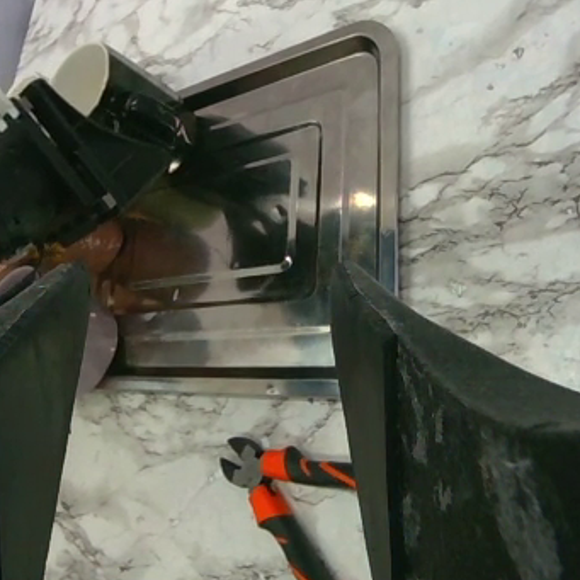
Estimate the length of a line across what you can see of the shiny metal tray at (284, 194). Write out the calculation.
Actual size ≈ 25.5 cm
Opposite edges: (248, 395), (263, 60)
Apparent size = √((263 − 248)² + (395 − 60)²) = 335 px
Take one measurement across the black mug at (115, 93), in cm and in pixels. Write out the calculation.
Actual size ≈ 12.2 cm
Opposite edges: (65, 59), (191, 145)
Apparent size = √((191 − 65)² + (145 − 59)²) = 153 px
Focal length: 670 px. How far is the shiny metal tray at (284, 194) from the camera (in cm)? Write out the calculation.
Distance = focal length × actual size / apparent size = 670 × 25.5 / 335 = 51.0 cm
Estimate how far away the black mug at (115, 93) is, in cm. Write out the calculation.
Distance = focal length × actual size / apparent size = 670 × 12.2 / 153 = 53.4 cm
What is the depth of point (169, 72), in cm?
63.7
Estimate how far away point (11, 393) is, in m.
0.098
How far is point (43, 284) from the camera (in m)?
0.131
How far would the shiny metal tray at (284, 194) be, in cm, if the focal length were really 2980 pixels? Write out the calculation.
Distance = focal length × actual size / apparent size = 2980 × 25.5 / 335 = 226.8 cm
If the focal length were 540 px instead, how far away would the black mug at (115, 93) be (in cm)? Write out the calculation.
Distance = focal length × actual size / apparent size = 540 × 12.2 / 153 = 43.1 cm
